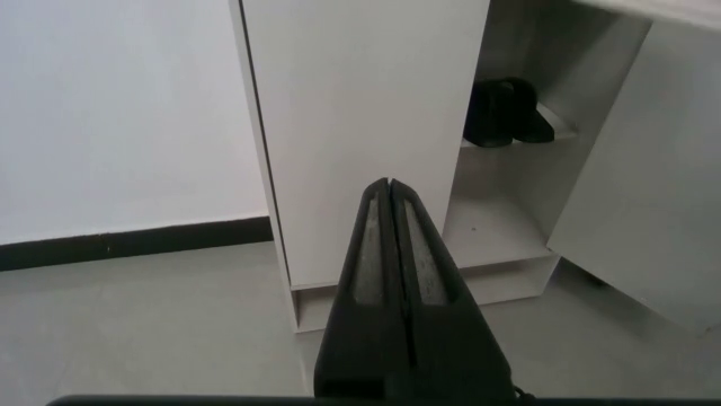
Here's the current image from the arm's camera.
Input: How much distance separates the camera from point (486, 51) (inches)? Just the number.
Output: 27.1
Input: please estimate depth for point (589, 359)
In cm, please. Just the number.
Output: 67.7
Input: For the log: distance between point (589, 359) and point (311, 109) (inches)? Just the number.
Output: 26.8
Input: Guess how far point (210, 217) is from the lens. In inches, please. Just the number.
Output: 31.5
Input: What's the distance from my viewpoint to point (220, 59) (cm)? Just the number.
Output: 60.8
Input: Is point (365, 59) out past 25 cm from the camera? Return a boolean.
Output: True
